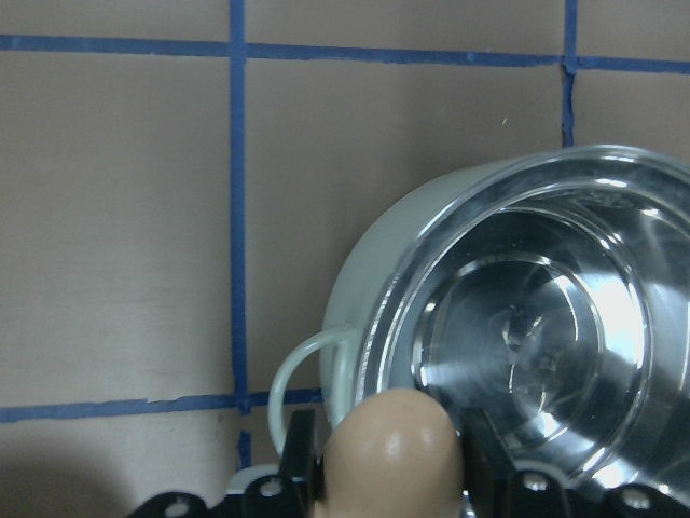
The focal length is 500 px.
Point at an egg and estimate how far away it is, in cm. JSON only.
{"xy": [394, 453], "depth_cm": 13.2}
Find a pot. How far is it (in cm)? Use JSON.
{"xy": [519, 290], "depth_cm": 33.5}
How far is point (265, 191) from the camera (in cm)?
34.4
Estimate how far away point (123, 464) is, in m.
0.338
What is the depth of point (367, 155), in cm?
35.4
